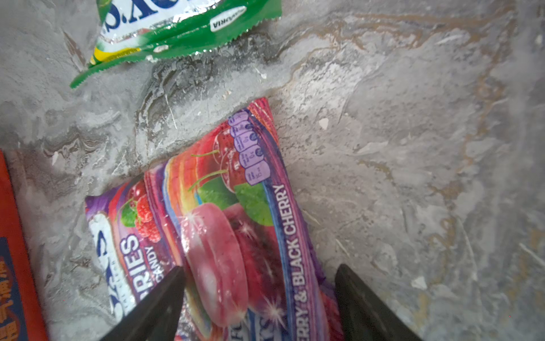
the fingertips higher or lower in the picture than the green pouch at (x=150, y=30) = lower
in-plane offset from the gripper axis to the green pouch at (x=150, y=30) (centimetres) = left 6.1 and up 10.5
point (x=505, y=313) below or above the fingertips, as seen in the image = below
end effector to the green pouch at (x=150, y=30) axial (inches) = 2.8
